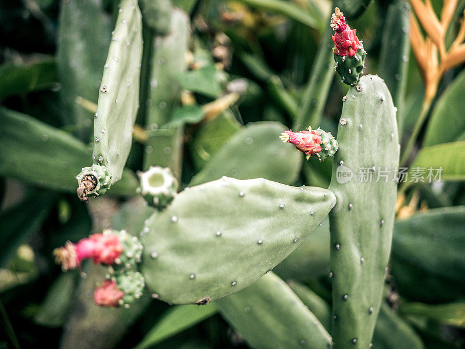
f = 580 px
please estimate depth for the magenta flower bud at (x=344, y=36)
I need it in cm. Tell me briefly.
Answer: The depth is 46.4 cm.
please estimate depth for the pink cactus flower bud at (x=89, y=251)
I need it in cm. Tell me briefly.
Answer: 47.2 cm or so.
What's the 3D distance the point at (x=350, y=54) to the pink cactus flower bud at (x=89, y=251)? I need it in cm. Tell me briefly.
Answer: Approximately 26.3 cm.
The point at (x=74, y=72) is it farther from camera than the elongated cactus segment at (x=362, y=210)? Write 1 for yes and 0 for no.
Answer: 1
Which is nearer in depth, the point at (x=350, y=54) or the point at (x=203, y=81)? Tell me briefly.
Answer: The point at (x=350, y=54) sits closer.
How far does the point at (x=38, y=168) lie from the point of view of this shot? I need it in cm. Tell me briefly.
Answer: 65.4 cm, roughly.
